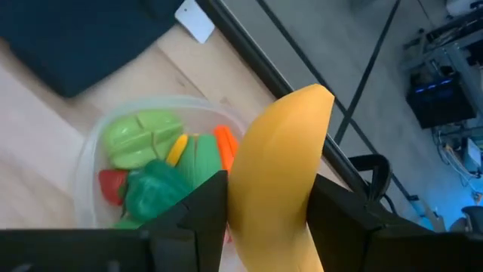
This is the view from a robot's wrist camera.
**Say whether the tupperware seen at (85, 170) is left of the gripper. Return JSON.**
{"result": true}

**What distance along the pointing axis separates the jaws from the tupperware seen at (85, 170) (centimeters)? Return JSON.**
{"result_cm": 7.1}

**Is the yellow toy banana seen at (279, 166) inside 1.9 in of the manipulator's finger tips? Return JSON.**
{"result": true}

